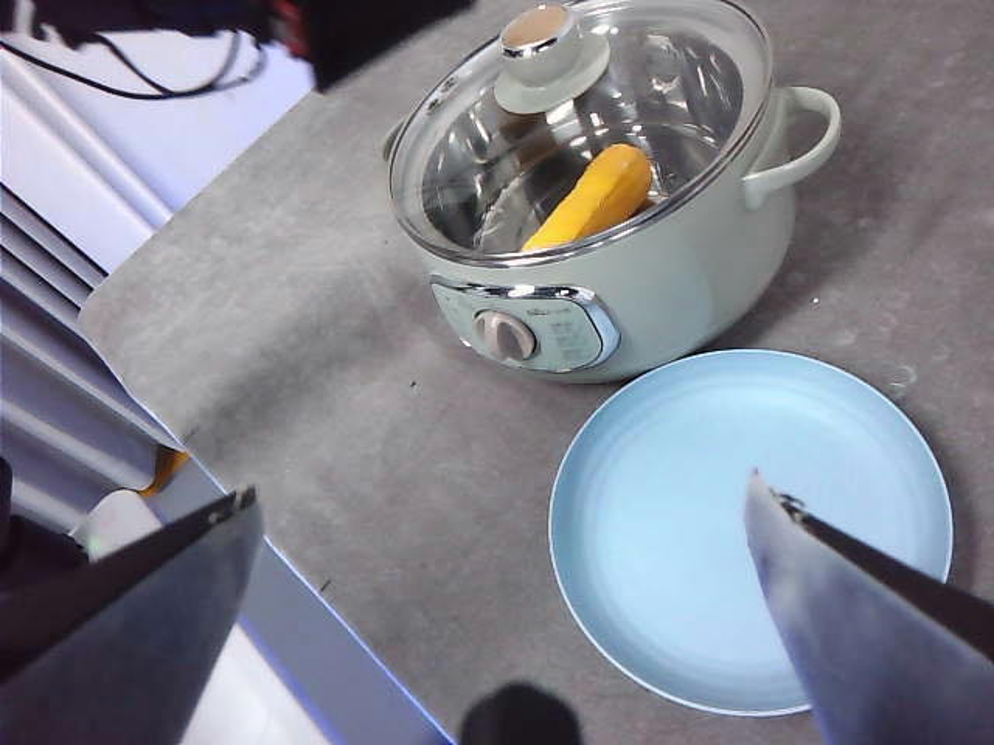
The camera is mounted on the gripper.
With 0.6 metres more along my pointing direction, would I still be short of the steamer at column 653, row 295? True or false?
false

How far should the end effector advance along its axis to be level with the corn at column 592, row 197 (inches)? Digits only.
13.9

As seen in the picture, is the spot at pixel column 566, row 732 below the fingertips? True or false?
true

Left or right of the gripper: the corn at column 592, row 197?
right

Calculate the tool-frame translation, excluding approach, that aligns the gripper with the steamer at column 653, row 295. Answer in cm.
8.0 right, then 3.0 down

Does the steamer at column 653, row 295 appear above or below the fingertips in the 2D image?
above

